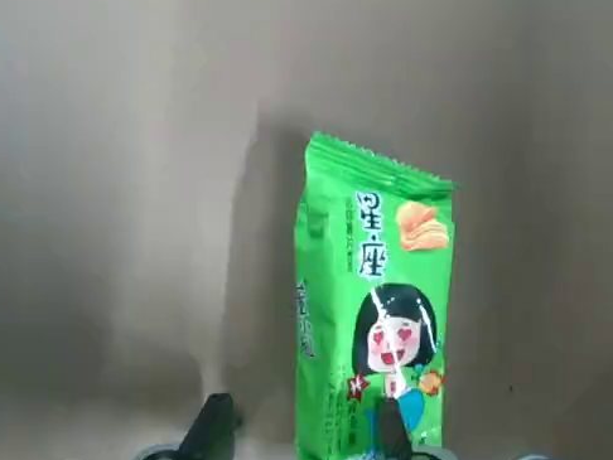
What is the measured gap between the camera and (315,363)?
141 mm

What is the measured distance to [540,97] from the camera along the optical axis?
0.224m

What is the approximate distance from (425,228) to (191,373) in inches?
3.51

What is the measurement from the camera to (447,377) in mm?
204

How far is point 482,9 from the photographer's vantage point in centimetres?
20.9

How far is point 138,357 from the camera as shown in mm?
155

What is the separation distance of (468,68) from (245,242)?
122mm

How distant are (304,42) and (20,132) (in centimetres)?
9.5

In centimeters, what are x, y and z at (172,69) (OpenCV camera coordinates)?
(-4.2, -5.0, 15.7)

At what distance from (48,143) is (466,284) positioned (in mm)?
164

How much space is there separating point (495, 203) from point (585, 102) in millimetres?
80

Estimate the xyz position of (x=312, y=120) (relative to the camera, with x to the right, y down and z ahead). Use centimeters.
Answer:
(0.2, -3.9, 17.7)

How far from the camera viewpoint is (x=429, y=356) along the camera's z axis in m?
0.148

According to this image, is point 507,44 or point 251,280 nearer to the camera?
point 251,280

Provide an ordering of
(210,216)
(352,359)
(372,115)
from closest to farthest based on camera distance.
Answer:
(352,359), (210,216), (372,115)

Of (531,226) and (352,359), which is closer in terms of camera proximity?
(352,359)

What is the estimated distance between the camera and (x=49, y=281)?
14.5cm

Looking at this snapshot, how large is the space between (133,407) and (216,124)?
0.095 m

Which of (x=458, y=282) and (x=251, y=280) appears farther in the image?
(x=458, y=282)

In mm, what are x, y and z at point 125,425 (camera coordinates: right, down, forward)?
(-56, 61, 153)

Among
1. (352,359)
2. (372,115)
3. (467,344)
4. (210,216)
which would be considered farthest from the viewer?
(467,344)

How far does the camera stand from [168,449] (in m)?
0.114

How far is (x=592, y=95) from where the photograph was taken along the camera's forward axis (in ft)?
0.784
